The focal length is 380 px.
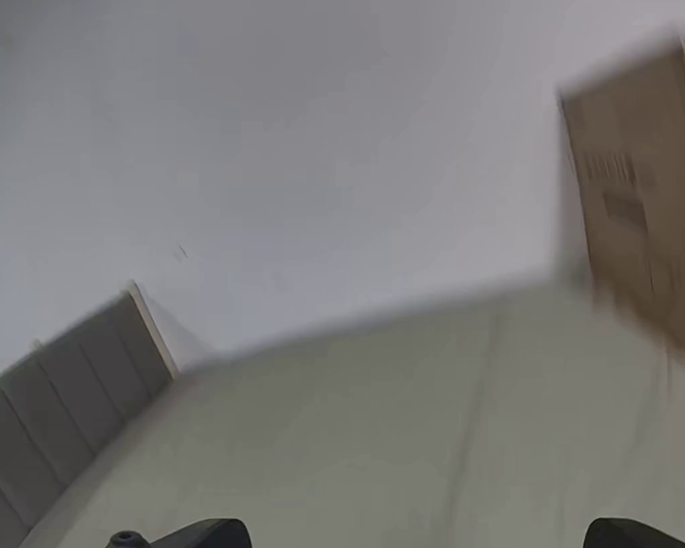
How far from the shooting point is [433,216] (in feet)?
3.47

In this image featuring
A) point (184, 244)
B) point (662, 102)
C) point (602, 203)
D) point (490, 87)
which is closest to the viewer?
point (662, 102)

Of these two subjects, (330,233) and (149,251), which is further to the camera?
(149,251)

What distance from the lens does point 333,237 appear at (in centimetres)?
113.9

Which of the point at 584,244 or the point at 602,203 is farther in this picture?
the point at 584,244

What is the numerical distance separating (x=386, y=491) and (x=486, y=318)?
55.6cm

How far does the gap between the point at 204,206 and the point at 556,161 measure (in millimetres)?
1062

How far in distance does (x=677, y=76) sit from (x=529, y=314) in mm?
626

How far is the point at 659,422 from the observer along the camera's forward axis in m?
0.37

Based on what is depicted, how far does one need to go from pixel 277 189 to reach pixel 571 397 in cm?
95.6

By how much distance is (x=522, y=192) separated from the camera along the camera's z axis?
0.98m

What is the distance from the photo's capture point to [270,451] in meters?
0.66

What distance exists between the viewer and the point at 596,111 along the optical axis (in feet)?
2.15

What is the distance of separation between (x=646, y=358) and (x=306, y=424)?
2.160ft

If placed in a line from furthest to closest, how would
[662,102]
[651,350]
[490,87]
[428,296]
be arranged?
[428,296] > [490,87] > [651,350] > [662,102]

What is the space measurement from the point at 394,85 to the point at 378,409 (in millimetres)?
839

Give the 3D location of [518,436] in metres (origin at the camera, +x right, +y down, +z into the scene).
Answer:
(0.250, 0.228, 0.465)

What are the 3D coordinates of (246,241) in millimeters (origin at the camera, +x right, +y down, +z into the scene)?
(-305, -108, 1207)

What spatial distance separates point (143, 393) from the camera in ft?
3.99

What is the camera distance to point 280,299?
1231 millimetres

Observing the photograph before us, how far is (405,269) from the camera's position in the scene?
1.11m

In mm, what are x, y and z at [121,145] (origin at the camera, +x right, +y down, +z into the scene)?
(-798, -492, 1217)

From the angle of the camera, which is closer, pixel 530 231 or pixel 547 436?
pixel 547 436
